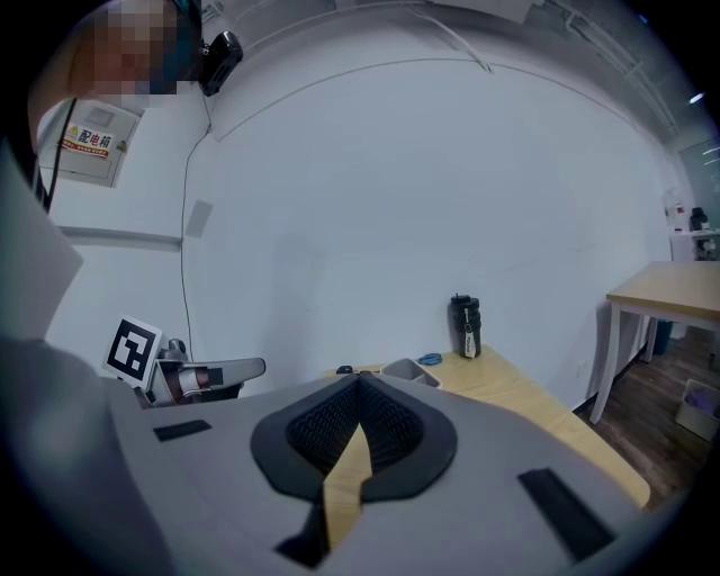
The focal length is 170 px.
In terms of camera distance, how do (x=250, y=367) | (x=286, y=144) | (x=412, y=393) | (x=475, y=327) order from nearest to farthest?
(x=412, y=393) < (x=250, y=367) < (x=475, y=327) < (x=286, y=144)

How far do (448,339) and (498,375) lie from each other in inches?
8.20

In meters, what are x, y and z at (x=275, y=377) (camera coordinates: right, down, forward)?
(-0.379, 0.395, 0.654)

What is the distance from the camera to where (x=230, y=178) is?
0.657 metres

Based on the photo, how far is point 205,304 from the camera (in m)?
0.717

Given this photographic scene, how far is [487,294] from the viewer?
1.639ft

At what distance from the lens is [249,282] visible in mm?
649

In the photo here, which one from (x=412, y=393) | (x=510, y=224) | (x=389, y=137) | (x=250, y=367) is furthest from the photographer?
(x=389, y=137)

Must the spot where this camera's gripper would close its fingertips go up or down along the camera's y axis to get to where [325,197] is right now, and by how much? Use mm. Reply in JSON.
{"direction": "up", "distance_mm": 387}

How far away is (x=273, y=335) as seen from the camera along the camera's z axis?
0.640 m

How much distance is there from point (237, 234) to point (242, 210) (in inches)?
4.38

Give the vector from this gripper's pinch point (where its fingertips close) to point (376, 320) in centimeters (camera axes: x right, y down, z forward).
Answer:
(5.9, 5.6, 46.2)

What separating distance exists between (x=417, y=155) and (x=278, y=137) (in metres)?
0.645

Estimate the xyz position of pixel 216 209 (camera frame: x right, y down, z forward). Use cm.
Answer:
(-74.5, -40.4, 67.6)

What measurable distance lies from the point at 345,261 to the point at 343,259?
1.1cm

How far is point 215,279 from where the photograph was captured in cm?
69.2

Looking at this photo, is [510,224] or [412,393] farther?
[510,224]

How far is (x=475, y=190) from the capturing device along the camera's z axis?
486 mm

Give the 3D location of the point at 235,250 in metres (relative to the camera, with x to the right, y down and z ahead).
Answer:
(-0.566, -0.171, 0.658)

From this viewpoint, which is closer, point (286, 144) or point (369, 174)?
point (369, 174)

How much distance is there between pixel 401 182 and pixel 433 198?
125 mm

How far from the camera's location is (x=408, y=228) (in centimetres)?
53.5

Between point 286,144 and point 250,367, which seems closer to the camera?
point 250,367

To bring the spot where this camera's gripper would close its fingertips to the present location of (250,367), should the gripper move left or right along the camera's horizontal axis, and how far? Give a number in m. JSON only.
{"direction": "left", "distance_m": 0.132}

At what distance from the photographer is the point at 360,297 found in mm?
574

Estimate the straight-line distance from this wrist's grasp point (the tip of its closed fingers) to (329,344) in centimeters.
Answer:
52.9

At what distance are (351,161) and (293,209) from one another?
0.290 metres
